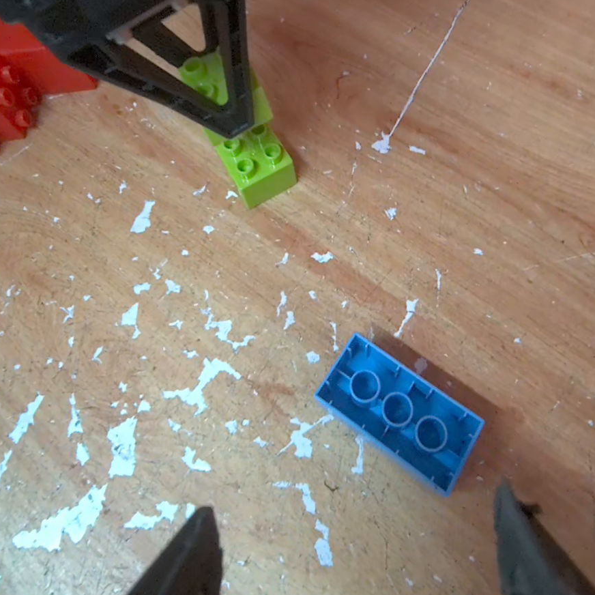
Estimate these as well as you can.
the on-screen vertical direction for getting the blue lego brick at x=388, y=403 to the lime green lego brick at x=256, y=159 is up
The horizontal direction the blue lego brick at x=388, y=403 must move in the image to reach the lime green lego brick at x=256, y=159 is left.
